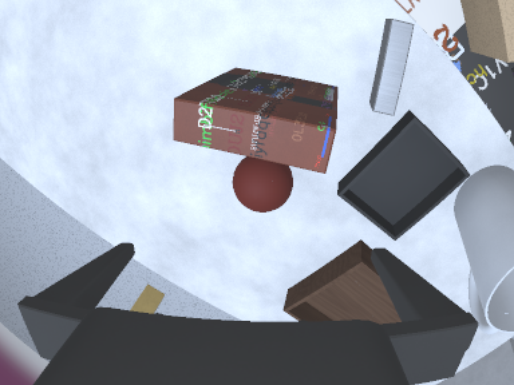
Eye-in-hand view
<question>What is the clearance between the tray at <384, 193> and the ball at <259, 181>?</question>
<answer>3.2 centimetres</answer>
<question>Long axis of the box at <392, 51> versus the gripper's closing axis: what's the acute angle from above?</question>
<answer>83 degrees</answer>
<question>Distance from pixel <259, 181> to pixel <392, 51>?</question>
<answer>11.4 centimetres</answer>
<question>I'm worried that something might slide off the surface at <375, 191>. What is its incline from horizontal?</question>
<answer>0 degrees</answer>
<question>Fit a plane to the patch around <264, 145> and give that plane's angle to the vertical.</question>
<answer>90 degrees</answer>
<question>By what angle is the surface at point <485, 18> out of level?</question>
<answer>90 degrees</answer>
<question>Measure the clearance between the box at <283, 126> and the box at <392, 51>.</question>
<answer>2.3 centimetres</answer>
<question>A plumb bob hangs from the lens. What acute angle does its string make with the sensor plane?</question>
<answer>57 degrees</answer>
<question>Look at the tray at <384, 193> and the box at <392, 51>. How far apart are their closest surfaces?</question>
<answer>1.3 centimetres</answer>
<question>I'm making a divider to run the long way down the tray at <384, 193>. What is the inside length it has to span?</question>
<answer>7.1 centimetres</answer>
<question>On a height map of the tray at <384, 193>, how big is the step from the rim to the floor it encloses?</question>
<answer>1.6 centimetres</answer>
